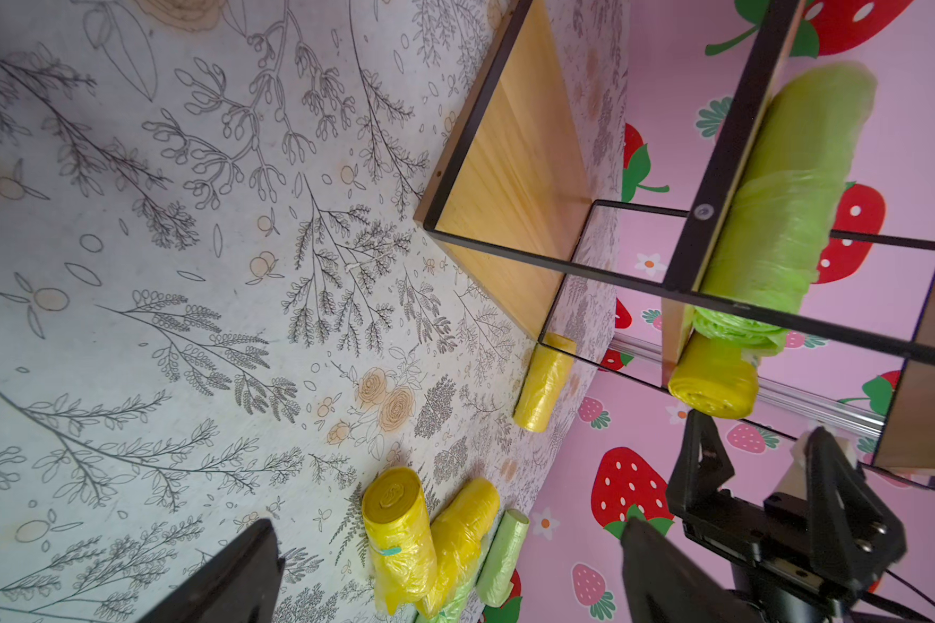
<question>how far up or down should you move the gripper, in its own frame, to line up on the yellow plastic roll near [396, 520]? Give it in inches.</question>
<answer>down 6.2 in</answer>
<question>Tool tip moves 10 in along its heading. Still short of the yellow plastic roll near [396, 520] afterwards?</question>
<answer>no</answer>
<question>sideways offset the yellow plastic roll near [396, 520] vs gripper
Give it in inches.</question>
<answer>left 1.8 in</answer>
